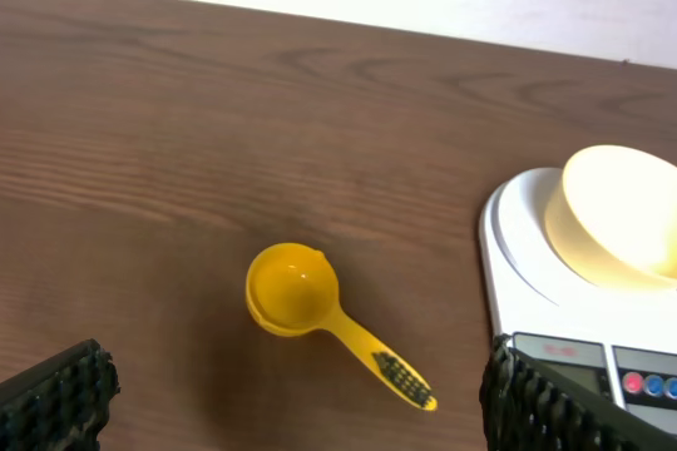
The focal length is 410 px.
**Question:** If the scale at (614,337) were knocked straight sideways toward the farther of the photo's left and right edges, which edge would it head for, right or left?
(A) left (B) right
**Answer:** (A)

**Question:** To slide the scale at (614,337) away from the centre of the photo, which side of it should you push on, left or right?
(A) right (B) left
**Answer:** (B)

